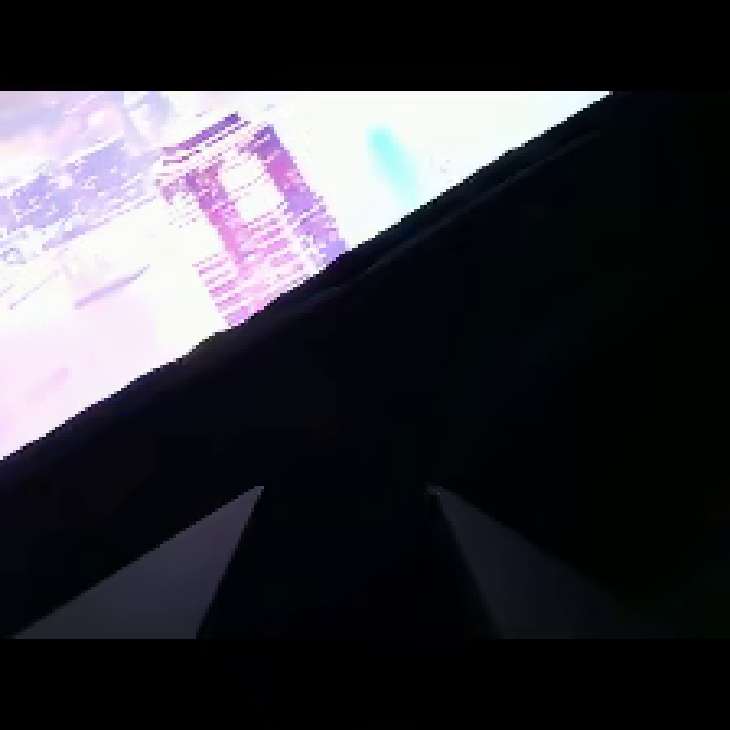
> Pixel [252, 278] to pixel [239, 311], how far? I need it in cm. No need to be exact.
2 cm
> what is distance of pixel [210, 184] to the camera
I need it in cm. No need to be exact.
42 cm
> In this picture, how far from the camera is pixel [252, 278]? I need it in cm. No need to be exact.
40 cm
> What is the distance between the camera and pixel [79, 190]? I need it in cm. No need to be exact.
42 cm
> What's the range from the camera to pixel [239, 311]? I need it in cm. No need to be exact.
40 cm
